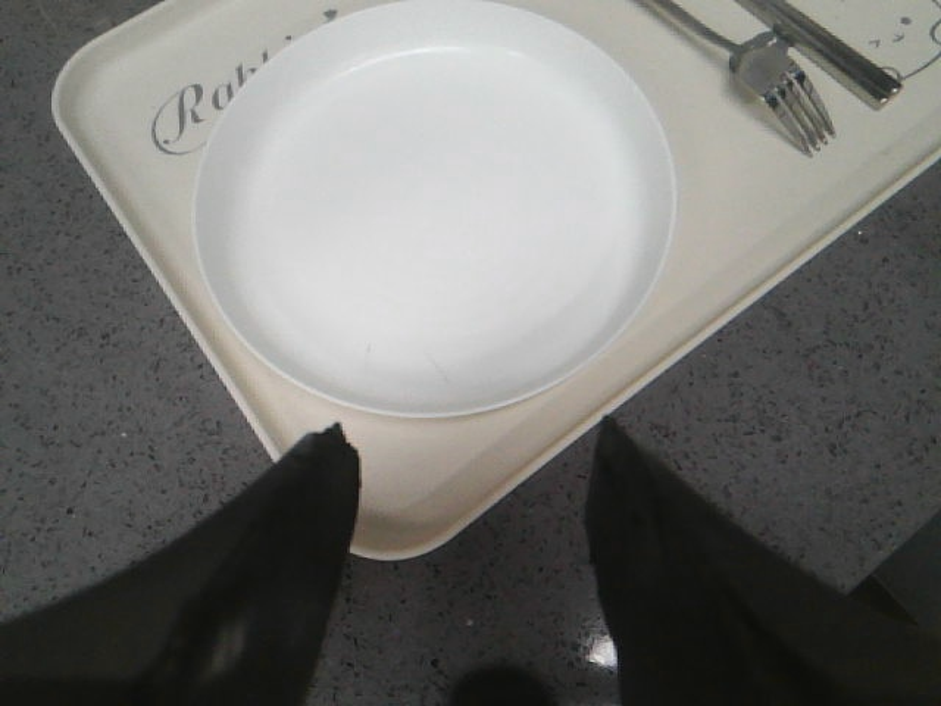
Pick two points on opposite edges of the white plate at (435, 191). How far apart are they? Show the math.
Real size ~ 18.4 cm
Edge pixels: (194, 208), (674, 208)
Size in pixels = 674 - 194 = 480 px
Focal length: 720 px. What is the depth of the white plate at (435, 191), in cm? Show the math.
Distance = focal length * real size / size in pixels = 720 * 18.4 / 480 = 27.6 cm
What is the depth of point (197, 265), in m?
0.29
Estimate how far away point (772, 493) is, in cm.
24.8
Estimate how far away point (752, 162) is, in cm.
29.6
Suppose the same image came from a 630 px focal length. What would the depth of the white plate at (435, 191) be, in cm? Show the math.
Distance = focal length * real size / size in pixels = 630 * 18.4 / 480 = 24.1 cm
